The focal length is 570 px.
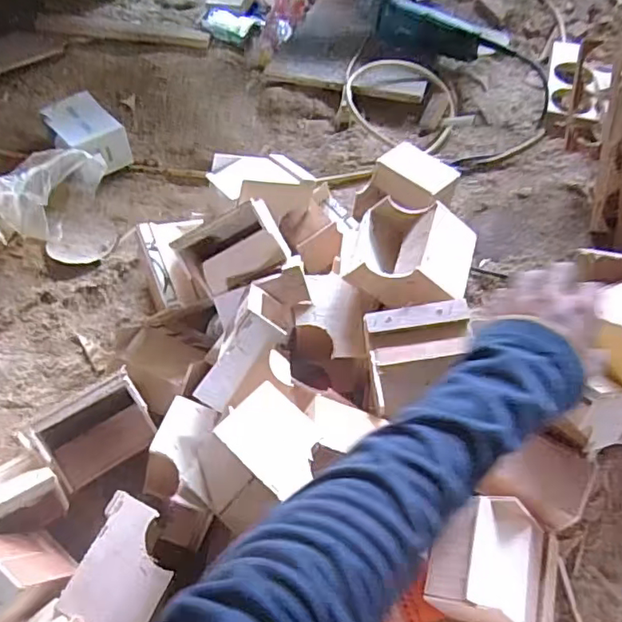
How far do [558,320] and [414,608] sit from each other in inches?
12.40

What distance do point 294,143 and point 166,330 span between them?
1.368 ft

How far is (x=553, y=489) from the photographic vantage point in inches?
20.50

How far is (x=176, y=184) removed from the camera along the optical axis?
864 millimetres

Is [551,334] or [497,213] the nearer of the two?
[551,334]

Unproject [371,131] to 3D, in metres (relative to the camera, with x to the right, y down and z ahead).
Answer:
(0.095, -0.283, 0.932)

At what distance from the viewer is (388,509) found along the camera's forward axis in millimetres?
286

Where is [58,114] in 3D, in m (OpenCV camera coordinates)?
(-0.375, -0.290, 0.856)

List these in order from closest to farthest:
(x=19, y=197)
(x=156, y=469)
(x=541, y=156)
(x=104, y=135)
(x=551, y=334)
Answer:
(x=551, y=334) < (x=156, y=469) < (x=19, y=197) < (x=104, y=135) < (x=541, y=156)

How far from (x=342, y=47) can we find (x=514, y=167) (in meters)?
0.385

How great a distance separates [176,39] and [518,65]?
2.039ft

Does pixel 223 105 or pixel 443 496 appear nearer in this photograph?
pixel 443 496

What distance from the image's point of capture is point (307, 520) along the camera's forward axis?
279 millimetres

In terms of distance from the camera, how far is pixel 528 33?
3.564 ft

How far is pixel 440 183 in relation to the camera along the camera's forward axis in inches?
30.82

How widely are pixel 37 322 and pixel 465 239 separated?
1.735ft

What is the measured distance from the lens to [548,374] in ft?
1.216

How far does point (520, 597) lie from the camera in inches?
19.09

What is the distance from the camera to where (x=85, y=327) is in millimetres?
708

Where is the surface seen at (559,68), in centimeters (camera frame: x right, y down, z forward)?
(41.2, -40.1, 99.8)

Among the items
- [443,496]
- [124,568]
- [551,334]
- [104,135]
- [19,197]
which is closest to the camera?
[443,496]

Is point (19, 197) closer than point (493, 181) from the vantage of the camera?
Yes

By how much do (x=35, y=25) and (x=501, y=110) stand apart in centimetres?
87.5
